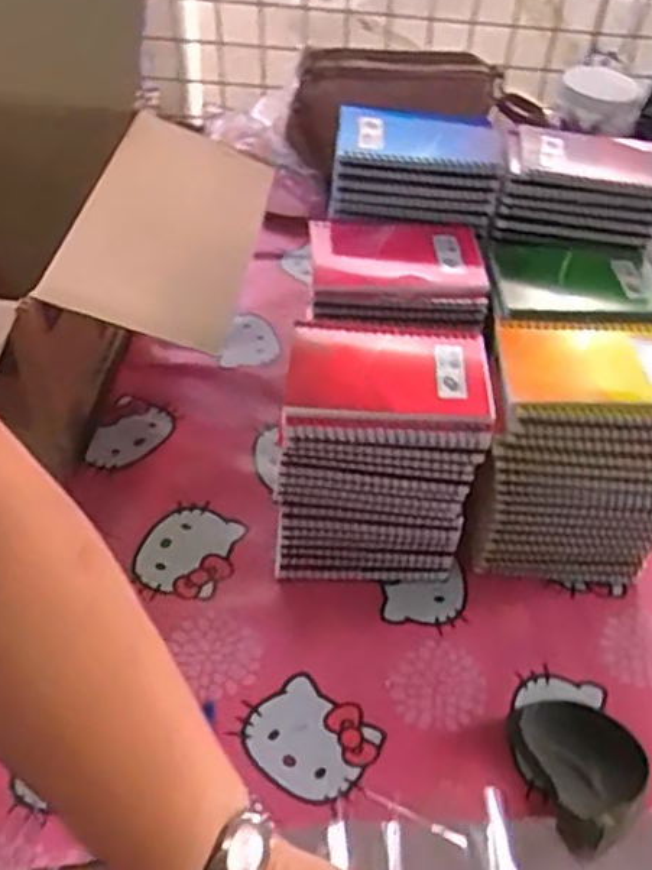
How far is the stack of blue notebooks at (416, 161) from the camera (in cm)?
70.2
